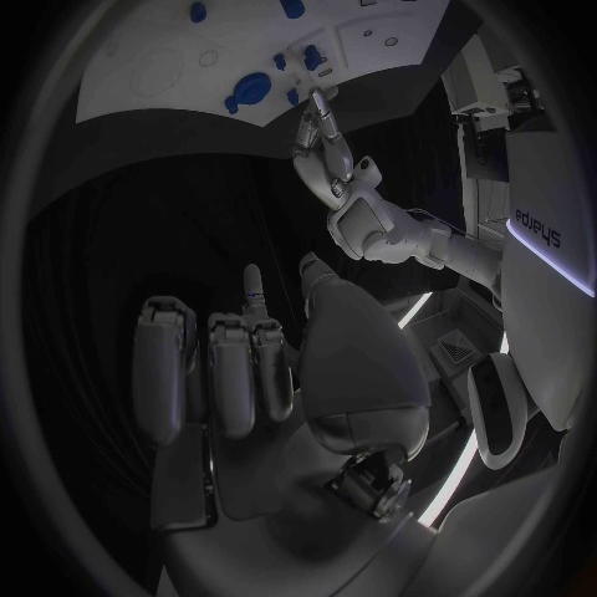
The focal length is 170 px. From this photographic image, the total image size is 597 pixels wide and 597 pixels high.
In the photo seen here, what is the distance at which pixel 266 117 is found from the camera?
29.6cm

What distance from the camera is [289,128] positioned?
0.404 m

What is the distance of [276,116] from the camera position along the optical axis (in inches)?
12.05

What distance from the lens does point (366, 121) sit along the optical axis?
0.478 m

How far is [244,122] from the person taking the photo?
28.4cm

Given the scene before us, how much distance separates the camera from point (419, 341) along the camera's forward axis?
2.122 metres

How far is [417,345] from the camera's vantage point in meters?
2.106

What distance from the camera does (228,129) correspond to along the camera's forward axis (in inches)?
11.17
